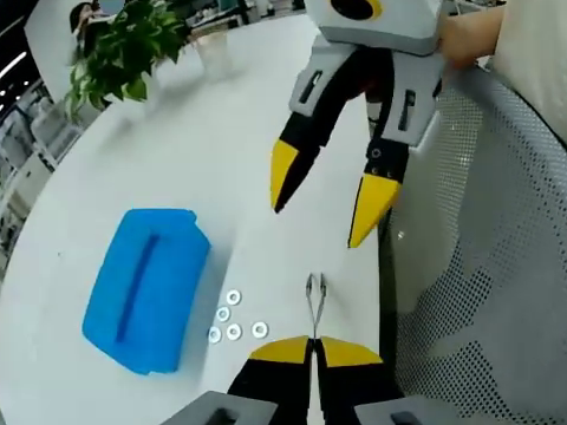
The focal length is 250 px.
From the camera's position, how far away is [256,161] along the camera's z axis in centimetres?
35.0

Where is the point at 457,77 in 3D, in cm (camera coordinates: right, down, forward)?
(16.3, -13.4, 17.1)

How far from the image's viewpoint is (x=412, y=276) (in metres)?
0.223

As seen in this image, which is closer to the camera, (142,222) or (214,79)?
(142,222)

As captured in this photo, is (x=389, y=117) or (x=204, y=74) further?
(x=204, y=74)

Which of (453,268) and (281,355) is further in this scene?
(453,268)

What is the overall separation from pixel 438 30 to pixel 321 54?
80 mm

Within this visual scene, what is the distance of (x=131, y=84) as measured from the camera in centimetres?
48.5

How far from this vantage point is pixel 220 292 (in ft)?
0.795

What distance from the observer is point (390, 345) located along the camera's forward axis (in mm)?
205

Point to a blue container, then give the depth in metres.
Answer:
[147, 286], 0.264 metres

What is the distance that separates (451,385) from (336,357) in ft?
0.526

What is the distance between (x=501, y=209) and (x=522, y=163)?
42 mm

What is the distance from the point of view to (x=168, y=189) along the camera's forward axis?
0.366 meters

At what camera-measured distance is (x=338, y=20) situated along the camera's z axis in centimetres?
10.8

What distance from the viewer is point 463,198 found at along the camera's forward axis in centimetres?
18.1

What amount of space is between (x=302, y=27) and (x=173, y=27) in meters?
0.658

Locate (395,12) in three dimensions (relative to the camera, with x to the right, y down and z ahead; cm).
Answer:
(5.1, -10.0, 8.4)
